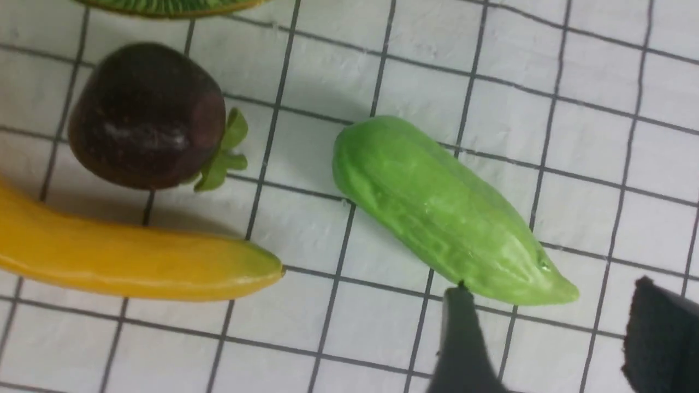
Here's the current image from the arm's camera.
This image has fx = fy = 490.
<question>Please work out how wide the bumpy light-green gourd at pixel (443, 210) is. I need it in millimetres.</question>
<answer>~46 mm</answer>
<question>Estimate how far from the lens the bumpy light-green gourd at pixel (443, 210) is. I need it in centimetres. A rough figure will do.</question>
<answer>~21 cm</answer>
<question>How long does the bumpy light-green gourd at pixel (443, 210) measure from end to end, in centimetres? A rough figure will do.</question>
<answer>~13 cm</answer>
